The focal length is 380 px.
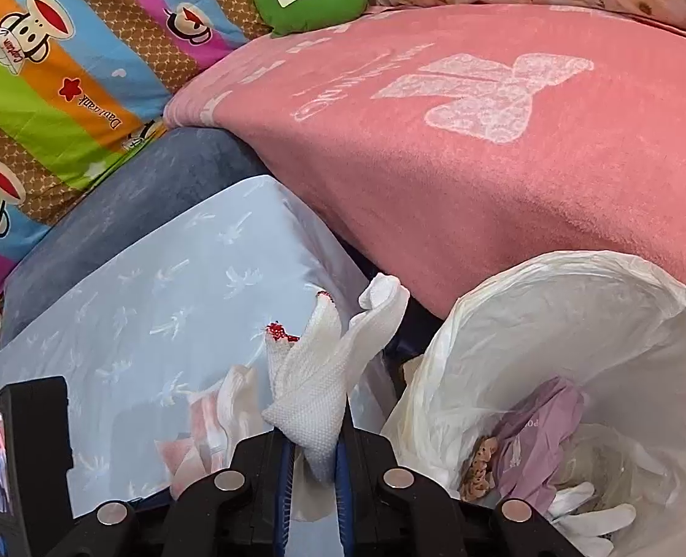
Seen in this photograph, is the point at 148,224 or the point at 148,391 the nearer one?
the point at 148,391

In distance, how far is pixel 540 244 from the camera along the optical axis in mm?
282

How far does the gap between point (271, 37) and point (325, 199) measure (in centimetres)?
83.5

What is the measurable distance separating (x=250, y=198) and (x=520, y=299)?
34.3 cm

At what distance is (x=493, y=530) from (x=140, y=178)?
0.936 m

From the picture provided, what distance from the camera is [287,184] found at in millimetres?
655

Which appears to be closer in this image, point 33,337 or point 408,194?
point 408,194

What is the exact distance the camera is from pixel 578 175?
25.0 cm

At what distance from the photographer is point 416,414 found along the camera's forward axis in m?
0.200

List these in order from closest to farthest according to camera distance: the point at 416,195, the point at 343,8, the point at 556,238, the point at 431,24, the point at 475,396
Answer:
the point at 556,238 < the point at 475,396 < the point at 416,195 < the point at 431,24 < the point at 343,8

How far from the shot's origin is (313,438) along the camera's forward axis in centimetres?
10.0

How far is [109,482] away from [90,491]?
0.030m

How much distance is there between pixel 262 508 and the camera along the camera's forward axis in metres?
0.068

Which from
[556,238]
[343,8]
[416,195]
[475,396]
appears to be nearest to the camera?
[556,238]

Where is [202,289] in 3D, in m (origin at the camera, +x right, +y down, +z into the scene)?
(-0.145, 0.009, 0.374)

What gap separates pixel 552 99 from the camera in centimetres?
33.0

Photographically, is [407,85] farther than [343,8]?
No

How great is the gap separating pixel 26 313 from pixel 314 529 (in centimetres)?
74.3

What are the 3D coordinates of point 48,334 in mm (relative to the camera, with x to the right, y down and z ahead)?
(-456, 76, 456)

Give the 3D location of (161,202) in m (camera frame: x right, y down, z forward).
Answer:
(-0.364, -0.161, 0.701)

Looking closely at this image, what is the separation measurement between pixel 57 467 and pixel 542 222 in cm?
33.6

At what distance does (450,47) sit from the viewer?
51.1 centimetres

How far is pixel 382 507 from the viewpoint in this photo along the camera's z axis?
71mm
